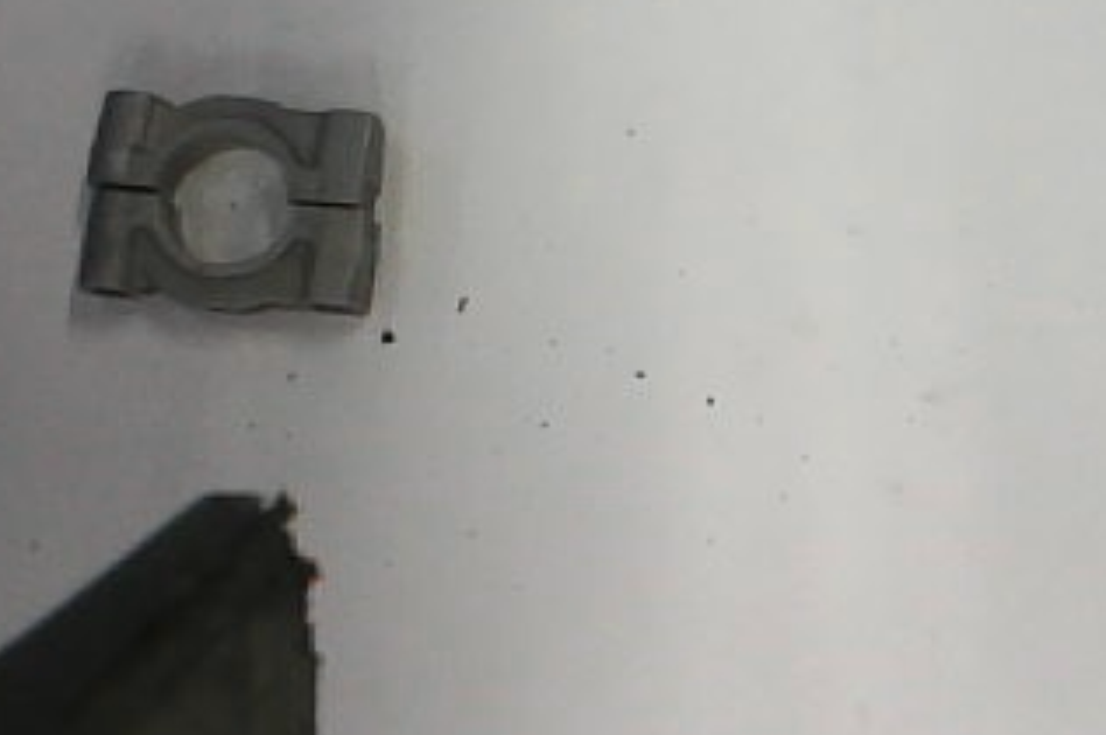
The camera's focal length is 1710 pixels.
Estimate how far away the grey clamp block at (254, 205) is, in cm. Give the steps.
Real size ≈ 5.2 cm
Edges: (94, 192), (373, 216)
Apparent size = √((373 - 94)² + (216 - 192)²) = 280 px
Depth = focal length · real size / apparent size = 1710 · 5.2 / 280 = 31.8 cm
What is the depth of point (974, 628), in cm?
30.9
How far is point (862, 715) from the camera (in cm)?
30.5
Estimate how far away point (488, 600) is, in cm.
31.0
